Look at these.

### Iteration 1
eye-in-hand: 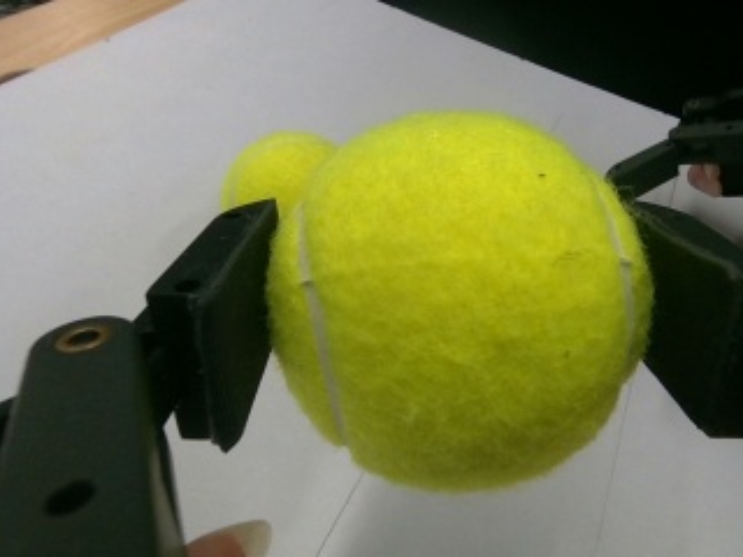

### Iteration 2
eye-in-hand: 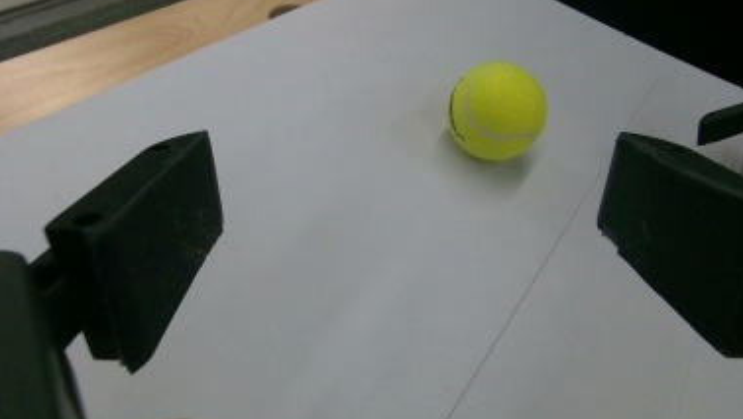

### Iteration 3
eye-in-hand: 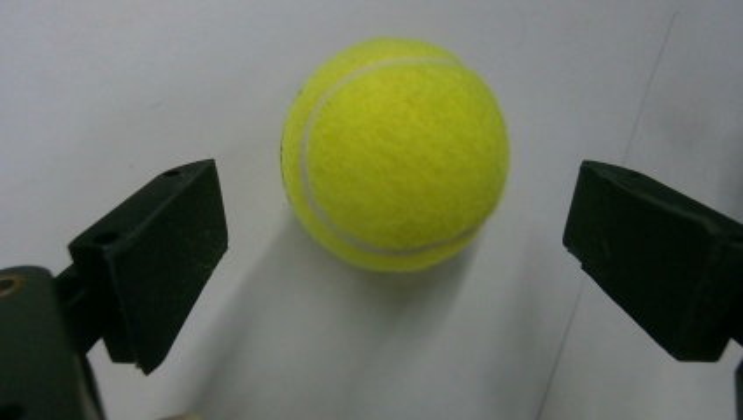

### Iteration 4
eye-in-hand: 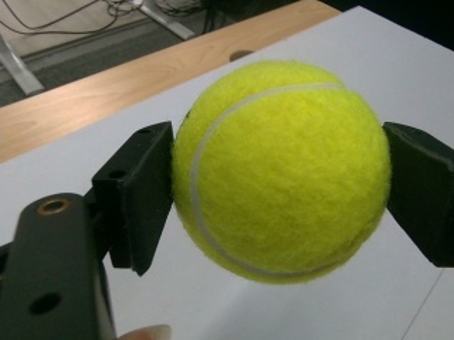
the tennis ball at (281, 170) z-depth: 0.078 meters
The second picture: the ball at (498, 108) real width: 0.063 meters
